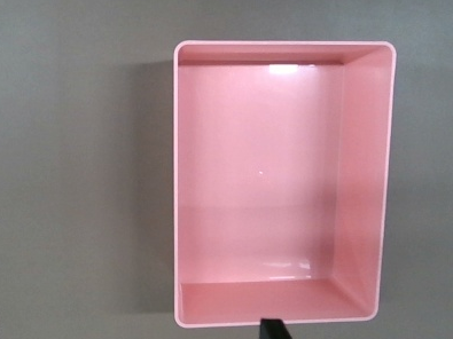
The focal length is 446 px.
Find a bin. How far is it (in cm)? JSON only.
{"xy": [366, 186], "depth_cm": 53.7}
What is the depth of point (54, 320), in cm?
60.2
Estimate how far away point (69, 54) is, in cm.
55.3
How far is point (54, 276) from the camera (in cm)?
59.3
